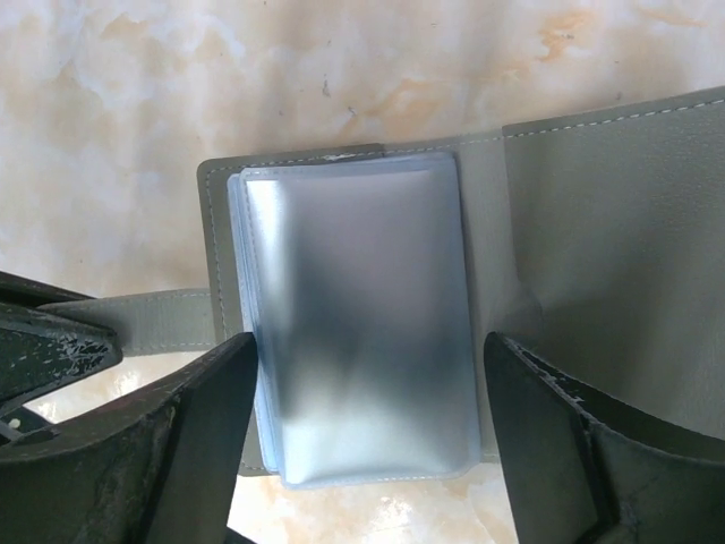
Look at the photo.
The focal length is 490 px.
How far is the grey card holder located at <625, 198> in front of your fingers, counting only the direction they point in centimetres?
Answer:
1.2
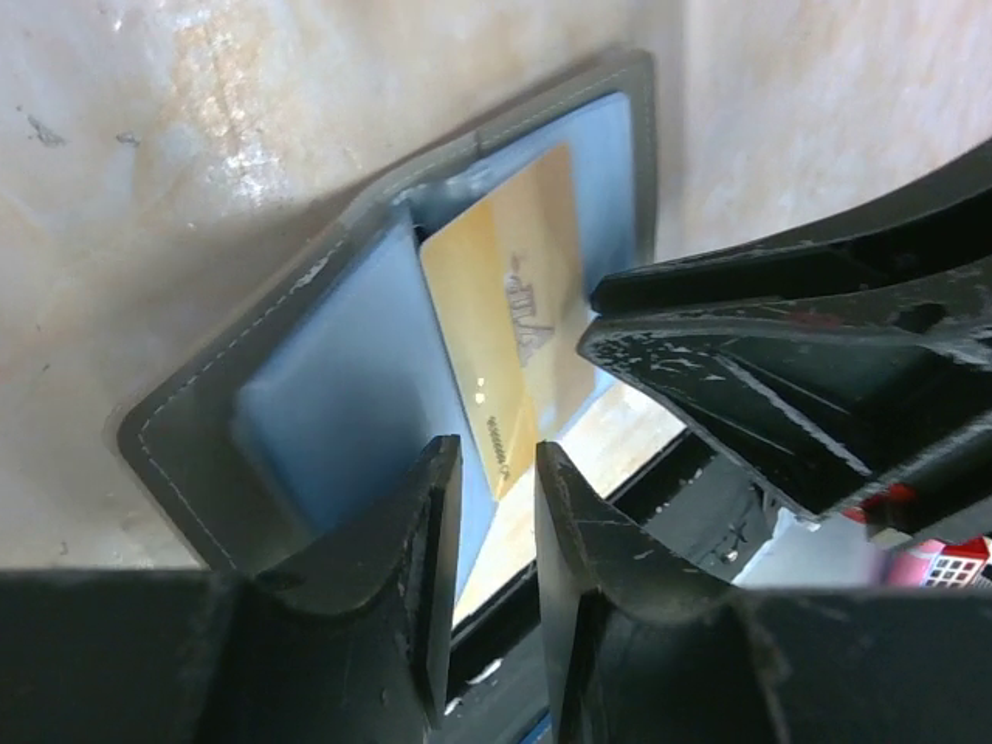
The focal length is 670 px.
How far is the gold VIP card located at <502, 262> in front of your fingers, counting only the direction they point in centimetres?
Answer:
4.1
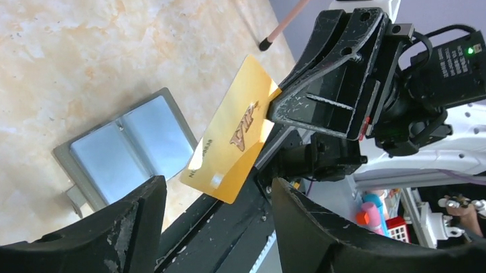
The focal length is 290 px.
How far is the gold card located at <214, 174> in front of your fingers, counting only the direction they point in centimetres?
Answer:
2.1
